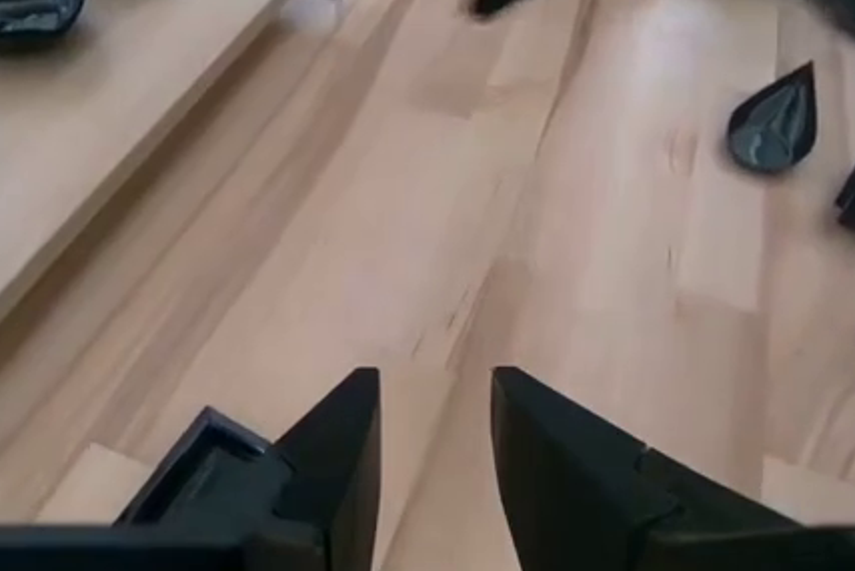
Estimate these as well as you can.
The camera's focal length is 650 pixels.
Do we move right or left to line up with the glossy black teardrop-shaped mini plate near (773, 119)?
right

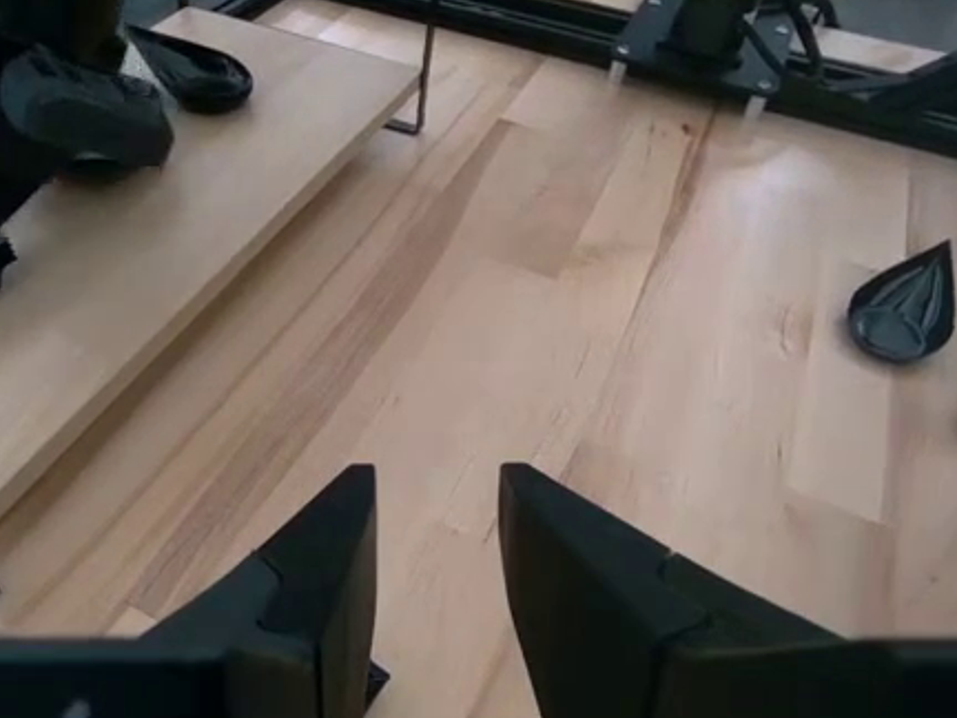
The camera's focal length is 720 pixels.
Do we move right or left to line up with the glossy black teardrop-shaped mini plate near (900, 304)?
right

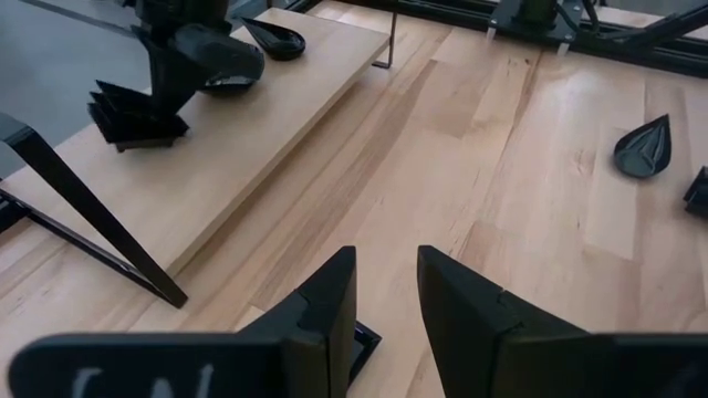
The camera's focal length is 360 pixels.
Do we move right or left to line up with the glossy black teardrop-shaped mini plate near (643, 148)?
right

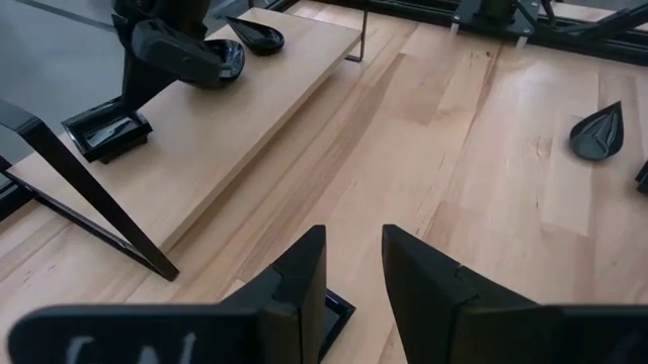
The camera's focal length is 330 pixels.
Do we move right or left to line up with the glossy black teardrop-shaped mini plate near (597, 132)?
right

